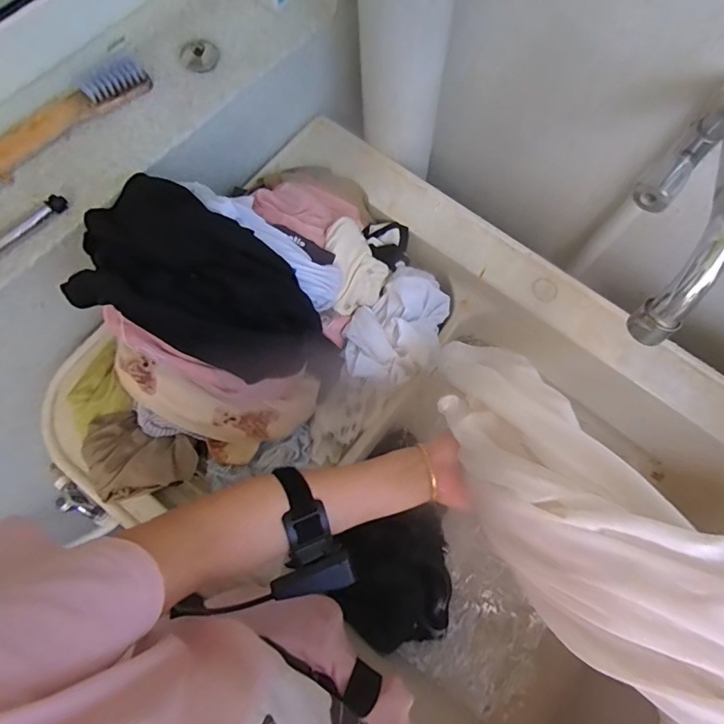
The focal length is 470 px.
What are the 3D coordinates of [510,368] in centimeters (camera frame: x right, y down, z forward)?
(14.6, 0.5, 45.6)

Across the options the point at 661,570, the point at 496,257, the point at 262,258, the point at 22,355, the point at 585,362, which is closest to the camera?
the point at 661,570

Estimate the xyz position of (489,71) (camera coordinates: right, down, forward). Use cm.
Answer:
(17.6, -40.0, 61.1)

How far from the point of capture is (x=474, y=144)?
2.453 ft

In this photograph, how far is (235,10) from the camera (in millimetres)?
597

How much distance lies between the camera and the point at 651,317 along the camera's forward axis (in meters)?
0.26

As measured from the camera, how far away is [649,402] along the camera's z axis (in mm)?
703

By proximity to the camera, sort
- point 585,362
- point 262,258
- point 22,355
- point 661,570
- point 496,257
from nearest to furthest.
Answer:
point 661,570
point 262,258
point 22,355
point 496,257
point 585,362

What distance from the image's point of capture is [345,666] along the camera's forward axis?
459 mm

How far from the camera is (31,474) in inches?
27.85

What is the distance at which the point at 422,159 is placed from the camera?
29.42 inches

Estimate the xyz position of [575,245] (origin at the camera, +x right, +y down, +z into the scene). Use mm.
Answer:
(352, -192, 742)

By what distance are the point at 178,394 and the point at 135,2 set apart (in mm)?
456

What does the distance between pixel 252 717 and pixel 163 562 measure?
5.14 inches

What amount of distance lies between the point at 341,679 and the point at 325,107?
735mm

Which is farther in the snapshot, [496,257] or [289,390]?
[496,257]

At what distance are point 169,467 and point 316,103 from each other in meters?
0.55

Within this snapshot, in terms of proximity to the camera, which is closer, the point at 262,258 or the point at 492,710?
the point at 262,258

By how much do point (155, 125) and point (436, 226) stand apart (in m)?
0.38

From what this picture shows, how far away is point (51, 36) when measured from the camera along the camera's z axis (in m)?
0.50

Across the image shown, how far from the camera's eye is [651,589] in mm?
278

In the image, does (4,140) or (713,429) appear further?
(713,429)

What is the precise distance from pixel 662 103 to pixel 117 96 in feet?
2.03
